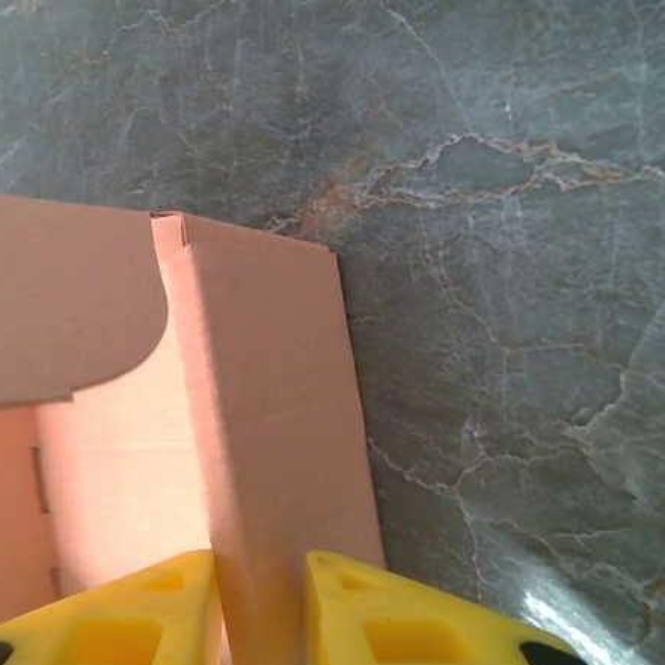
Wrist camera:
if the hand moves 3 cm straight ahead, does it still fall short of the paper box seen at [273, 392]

no

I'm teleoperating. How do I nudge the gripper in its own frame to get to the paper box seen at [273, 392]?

right: 0.1 cm, up: 2.5 cm and forward: 1.6 cm

